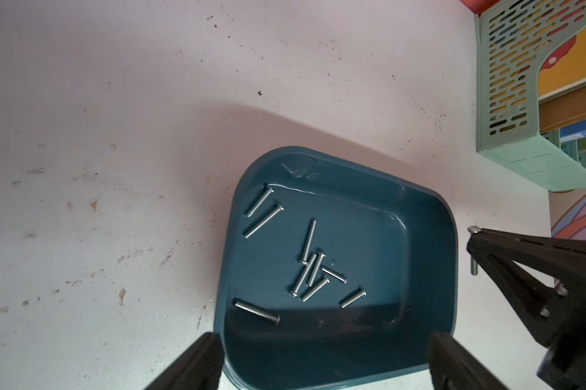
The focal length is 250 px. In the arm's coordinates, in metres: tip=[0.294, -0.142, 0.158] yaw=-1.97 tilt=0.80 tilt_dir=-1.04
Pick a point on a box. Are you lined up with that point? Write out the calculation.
Box: pixel (430, 256)
Where the gripper would land, going straight down: (235, 288)
Offset right in the image ≈ 0.216 m
Offset up in the image ≈ 0.021 m
Image right, in the arm's axes = (cos(yaw), sin(yaw)) = (cos(-1.97), sin(-1.97)) = (-0.389, -0.921)
Image up, in the arm's axes = (-sin(yaw), cos(yaw)) = (0.921, -0.389)
Move = offset right × image right + offset up × image up = 0.216 × (-0.389, -0.921) + 0.021 × (0.921, -0.389) = (-0.065, -0.207) m
Target = tip + move = (0.294, -0.142) + (-0.065, -0.207) = (0.229, -0.349) m
Distance to move = √((-0.065)² + (-0.207)²) = 0.217 m
Lined up (within 0.02 m)? 0.217 ≥ 0.02, so no
